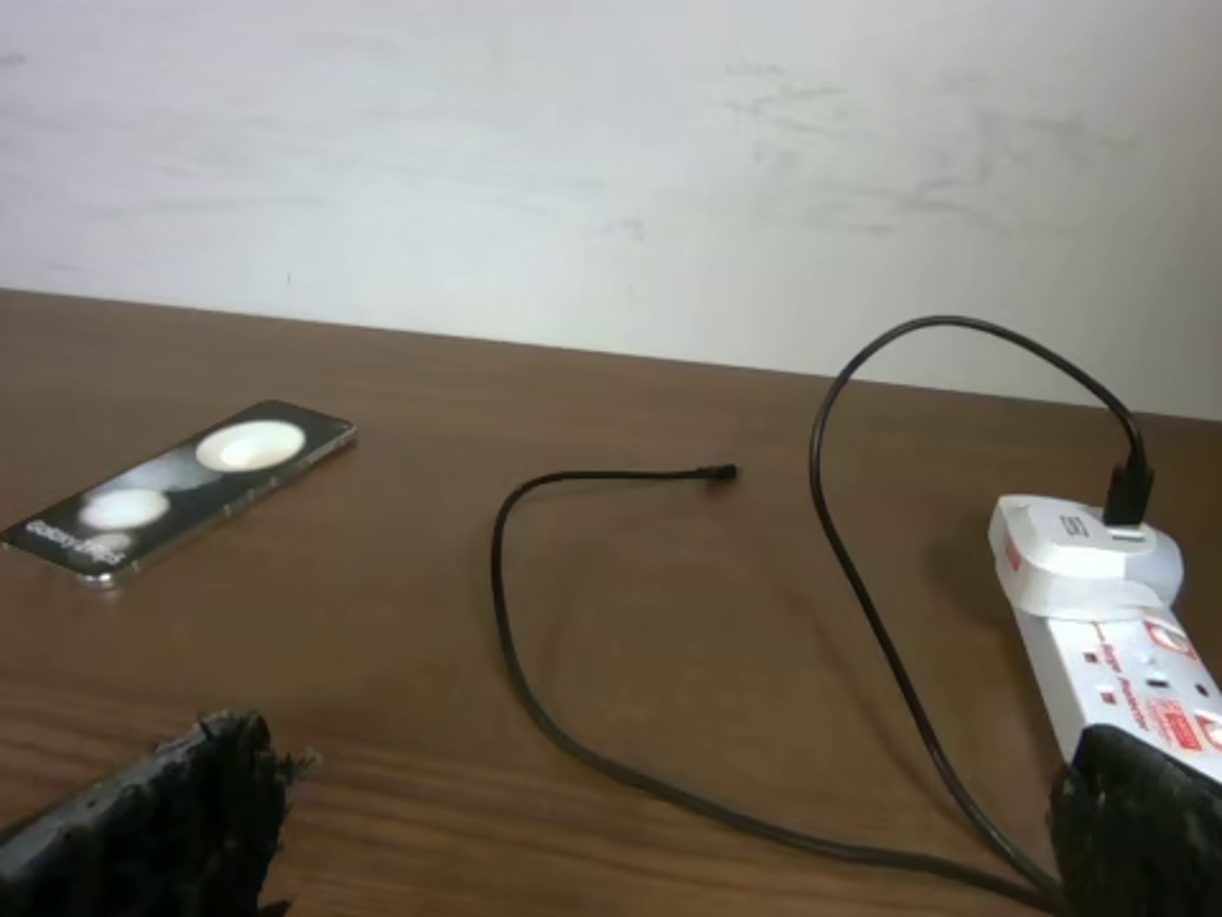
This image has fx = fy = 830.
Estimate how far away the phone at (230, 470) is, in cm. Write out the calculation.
Physical size ≈ 16.5 cm
Edge pixels: (47, 562), (336, 418)
Size in pixels = √((336 - 47)² + (562 - 418)²) = 323 px
Distance = focal length · physical size / size in pixels = 830 · 16.5 / 323 = 42.4 cm
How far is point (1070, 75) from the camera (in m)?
0.52
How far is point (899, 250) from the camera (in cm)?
57.8
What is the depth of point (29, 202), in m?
0.62
